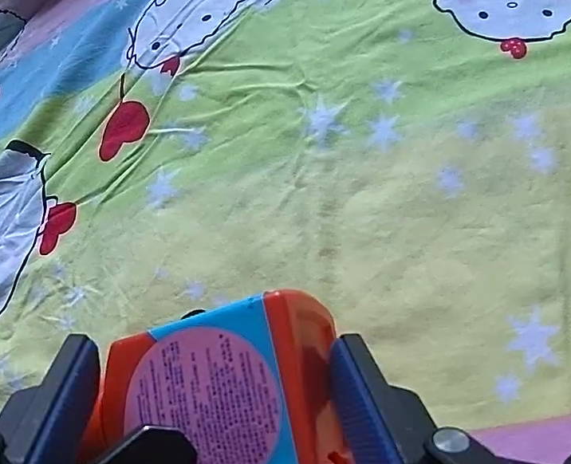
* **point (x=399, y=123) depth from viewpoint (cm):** 20.2
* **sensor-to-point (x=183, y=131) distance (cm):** 26.0
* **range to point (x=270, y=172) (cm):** 22.0
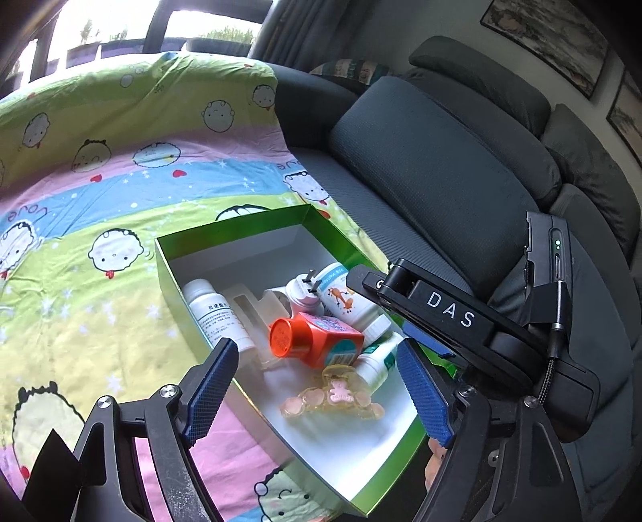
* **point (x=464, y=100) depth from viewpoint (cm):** 55.5
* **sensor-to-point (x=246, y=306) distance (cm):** 23.0
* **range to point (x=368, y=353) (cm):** 24.2
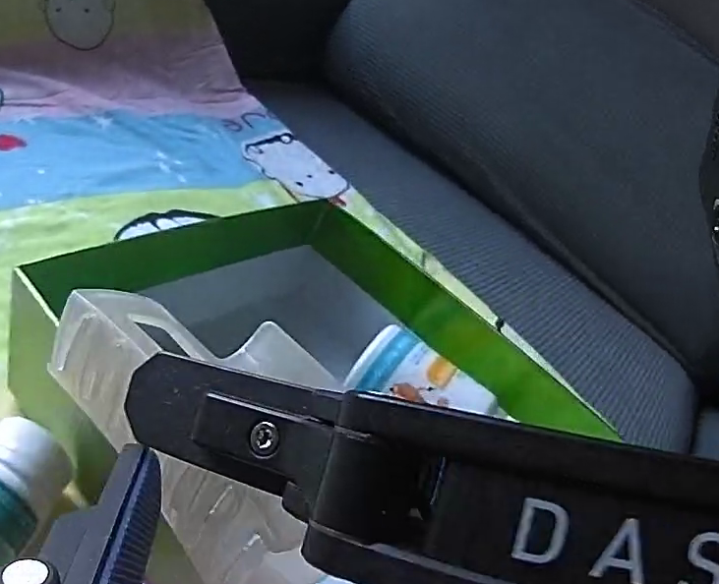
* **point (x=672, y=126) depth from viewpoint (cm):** 63.6
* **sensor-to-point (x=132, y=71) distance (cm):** 54.0
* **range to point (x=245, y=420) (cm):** 8.8
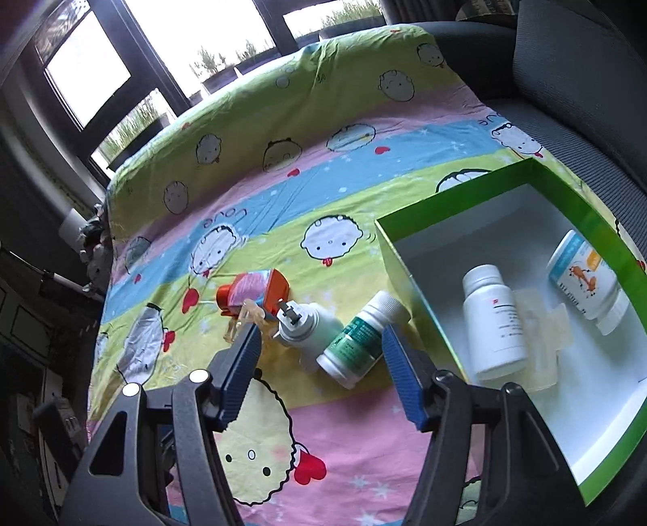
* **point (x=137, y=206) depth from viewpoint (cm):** 50.8
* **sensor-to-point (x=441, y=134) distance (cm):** 35.4
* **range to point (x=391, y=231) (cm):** 20.3
